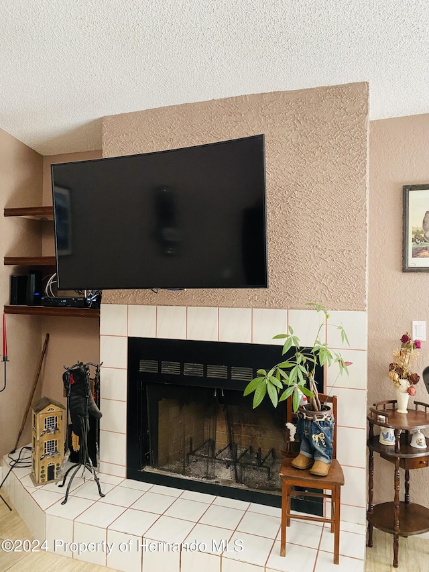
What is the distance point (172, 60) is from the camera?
2.07 m

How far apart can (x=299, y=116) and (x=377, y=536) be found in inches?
88.7

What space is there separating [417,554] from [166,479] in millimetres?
1349

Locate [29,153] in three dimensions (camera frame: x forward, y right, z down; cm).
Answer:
(316, -133, -96)

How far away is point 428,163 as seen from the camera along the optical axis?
7.89ft

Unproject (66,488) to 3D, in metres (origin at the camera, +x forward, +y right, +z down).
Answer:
(2.37, -0.80, 1.09)

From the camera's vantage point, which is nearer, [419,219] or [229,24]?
[229,24]

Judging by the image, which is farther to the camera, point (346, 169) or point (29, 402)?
point (29, 402)

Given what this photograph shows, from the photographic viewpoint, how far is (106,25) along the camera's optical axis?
1839 millimetres

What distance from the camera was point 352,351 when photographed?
2133 millimetres

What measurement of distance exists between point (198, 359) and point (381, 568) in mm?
1338

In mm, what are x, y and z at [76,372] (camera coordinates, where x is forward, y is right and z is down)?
(2395, -751, 472)

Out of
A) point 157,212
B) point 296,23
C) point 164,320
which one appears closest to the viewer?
point 296,23

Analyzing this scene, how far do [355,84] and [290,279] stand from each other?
997 millimetres

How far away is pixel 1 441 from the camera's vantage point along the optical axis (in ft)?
9.55

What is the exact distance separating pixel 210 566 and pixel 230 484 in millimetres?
521

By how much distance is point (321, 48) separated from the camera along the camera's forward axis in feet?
6.29

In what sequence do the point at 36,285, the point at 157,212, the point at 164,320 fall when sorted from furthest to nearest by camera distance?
the point at 36,285, the point at 164,320, the point at 157,212

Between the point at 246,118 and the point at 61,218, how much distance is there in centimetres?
111

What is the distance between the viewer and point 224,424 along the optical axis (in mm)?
2451

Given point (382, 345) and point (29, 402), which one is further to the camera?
point (29, 402)

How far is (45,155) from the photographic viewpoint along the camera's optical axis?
130 inches

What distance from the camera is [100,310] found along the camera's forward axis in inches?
105
